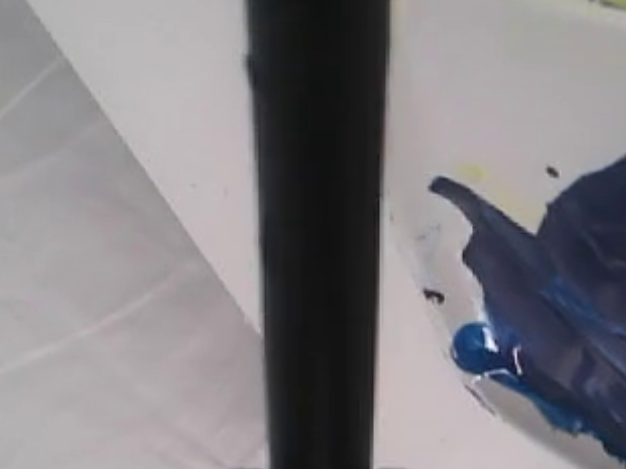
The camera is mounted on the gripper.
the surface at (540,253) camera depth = 245 mm
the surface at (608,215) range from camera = 210 mm
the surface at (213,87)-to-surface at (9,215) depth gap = 184 mm
